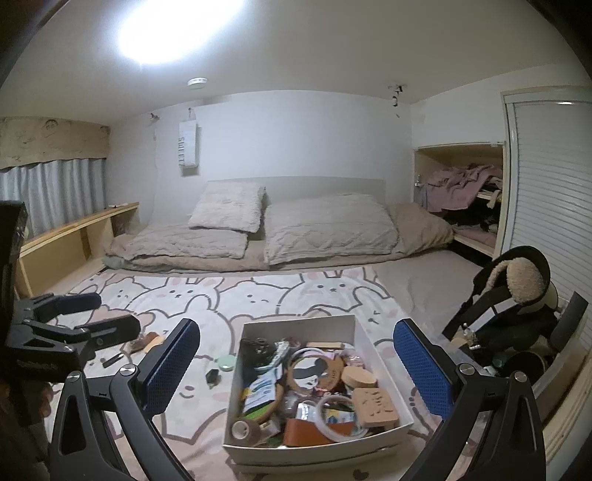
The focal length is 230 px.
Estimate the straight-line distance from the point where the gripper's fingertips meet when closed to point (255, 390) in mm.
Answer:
303

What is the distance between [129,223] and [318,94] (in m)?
1.559

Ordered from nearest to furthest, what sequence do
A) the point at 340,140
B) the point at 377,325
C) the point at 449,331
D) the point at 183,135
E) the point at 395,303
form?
the point at 449,331, the point at 377,325, the point at 395,303, the point at 183,135, the point at 340,140

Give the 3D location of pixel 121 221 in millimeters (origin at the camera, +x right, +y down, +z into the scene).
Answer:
(-1284, -241, 1284)

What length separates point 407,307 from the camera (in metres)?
0.682

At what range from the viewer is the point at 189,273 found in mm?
989

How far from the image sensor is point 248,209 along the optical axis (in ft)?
3.852

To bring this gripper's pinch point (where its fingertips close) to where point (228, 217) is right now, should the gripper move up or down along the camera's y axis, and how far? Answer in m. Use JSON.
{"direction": "up", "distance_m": 0.230}

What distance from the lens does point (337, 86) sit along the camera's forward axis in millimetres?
1098

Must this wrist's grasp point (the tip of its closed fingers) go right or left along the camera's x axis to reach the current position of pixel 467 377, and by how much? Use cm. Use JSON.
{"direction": "right", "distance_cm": 6.2}

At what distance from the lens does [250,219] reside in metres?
1.163

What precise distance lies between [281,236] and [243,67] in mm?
893

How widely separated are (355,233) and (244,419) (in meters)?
0.960

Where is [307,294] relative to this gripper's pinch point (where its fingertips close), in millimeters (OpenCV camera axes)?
(31, 107, 697)

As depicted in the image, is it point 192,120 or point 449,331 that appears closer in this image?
point 449,331

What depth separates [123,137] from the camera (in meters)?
1.112

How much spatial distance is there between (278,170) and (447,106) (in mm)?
1118

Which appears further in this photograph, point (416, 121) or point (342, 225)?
point (416, 121)

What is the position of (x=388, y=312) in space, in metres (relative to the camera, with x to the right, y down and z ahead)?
(0.286, 0.183, 0.674)

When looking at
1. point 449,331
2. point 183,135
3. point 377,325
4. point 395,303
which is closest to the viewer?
point 449,331

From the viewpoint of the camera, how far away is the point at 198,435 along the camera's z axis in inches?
11.64

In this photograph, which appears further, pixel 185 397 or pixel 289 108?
pixel 289 108

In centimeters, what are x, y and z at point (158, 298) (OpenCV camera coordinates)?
(-55.7, 17.5, 77.9)

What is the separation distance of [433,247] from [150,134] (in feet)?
6.249

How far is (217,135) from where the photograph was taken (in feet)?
4.010

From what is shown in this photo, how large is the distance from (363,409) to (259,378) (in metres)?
0.204

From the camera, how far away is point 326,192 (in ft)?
4.607
